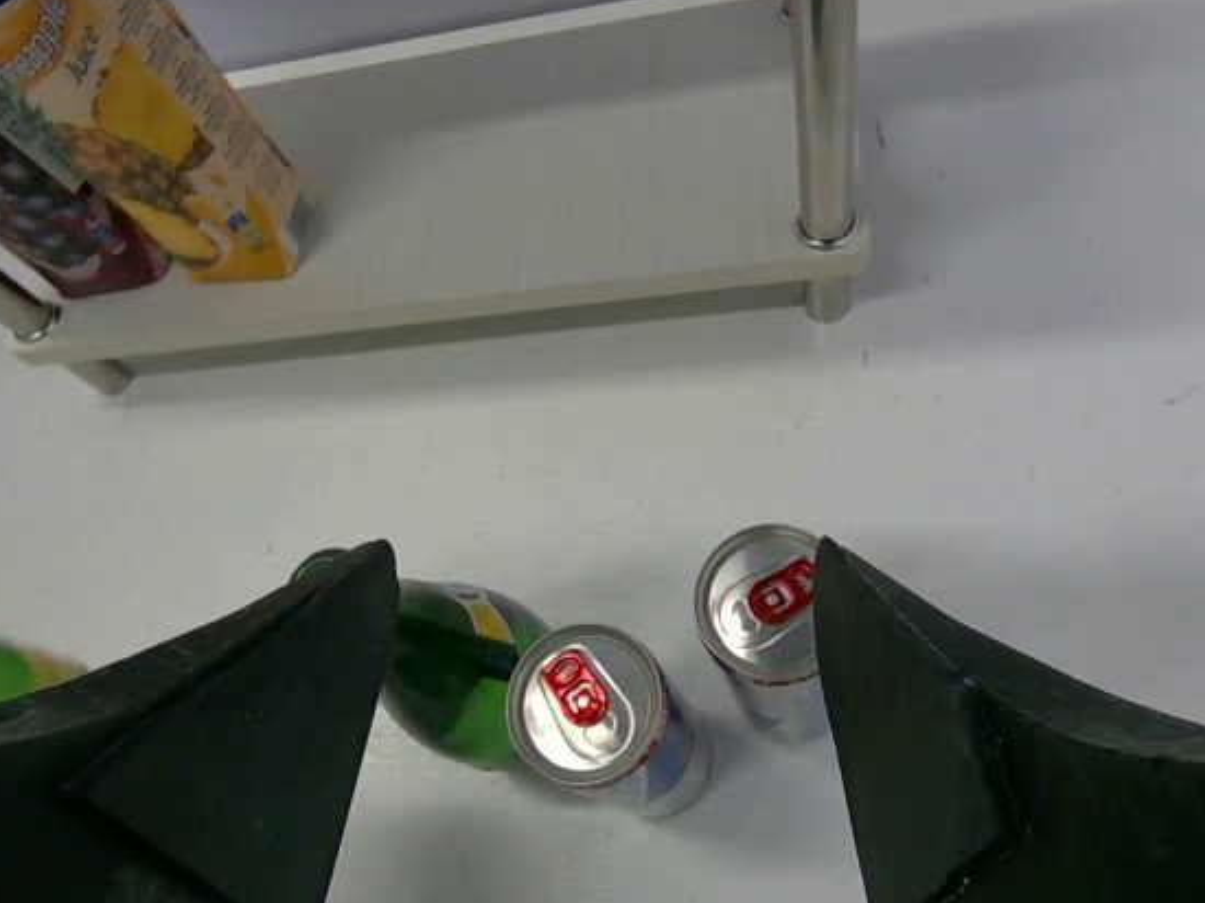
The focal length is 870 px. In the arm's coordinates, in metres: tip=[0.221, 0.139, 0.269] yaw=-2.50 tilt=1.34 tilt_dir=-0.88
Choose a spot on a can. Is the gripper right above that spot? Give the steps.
Can: pixel (601, 722)
Spot straight below the gripper: (763, 761)
Error right in the picture ≈ -0.037 m
Error up in the picture ≈ -0.002 m
Picture right, in the arm's axes = (cos(yaw), sin(yaw)) = (cos(-2.50), sin(-2.50)) = (-0.801, -0.598)
Picture up, in the arm's axes = (-sin(yaw), cos(yaw)) = (0.598, -0.801)
Move = error right · picture right + error up · picture up = -0.037 · (-0.801, -0.598) + (-0.002) · (0.598, -0.801) = (0.028, 0.024) m
Goal = tip + move = (0.221, 0.139) + (0.028, 0.024) = (0.249, 0.163) m
Length of the move = √(0.028² + 0.024²) = 0.037 m
Lined up (within 0.02 m)? 0.037 ≥ 0.02, so no
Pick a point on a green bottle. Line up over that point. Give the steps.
Green bottle: pixel (461, 634)
Spot straight below the gripper: (763, 761)
Error right in the picture ≈ -0.089 m
Error up in the picture ≈ 0.029 m
Picture right, in the arm's axes = (cos(yaw), sin(yaw)) = (cos(-2.50), sin(-2.50)) = (-0.801, -0.598)
Picture up, in the arm's axes = (-sin(yaw), cos(yaw)) = (0.598, -0.801)
Move = error right · picture right + error up · picture up = -0.089 · (-0.801, -0.598) + 0.029 · (0.598, -0.801) = (0.089, 0.030) m
Goal = tip + move = (0.221, 0.139) + (0.089, 0.030) = (0.310, 0.169) m
Length of the move = √(0.089² + 0.030²) = 0.094 m
Lined up already (within 0.02 m)? 0.094 ≥ 0.02, so no
